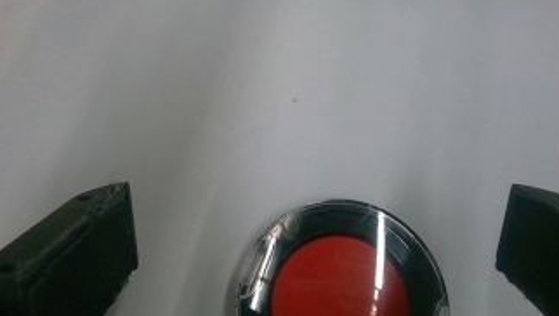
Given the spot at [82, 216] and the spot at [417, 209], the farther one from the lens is the spot at [417, 209].
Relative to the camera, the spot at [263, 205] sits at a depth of 13 cm.
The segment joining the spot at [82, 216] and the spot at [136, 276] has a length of 6 cm.
